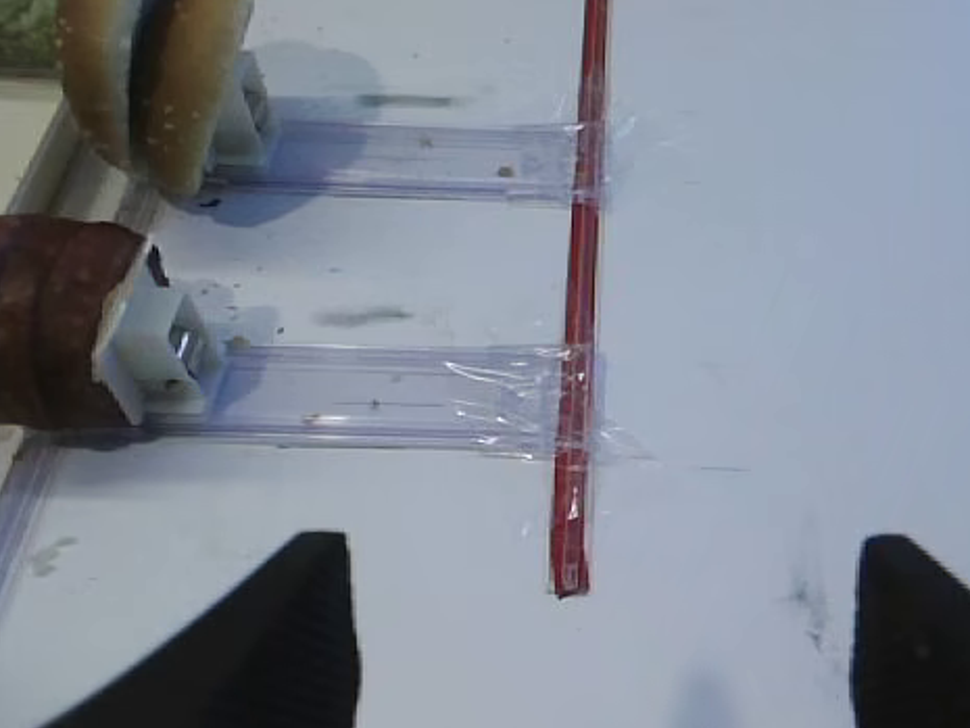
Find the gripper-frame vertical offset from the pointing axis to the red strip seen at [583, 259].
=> 3.9 cm down
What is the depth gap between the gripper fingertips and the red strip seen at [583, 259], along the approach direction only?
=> About 25.7 cm
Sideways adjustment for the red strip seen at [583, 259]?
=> 0.7 cm left
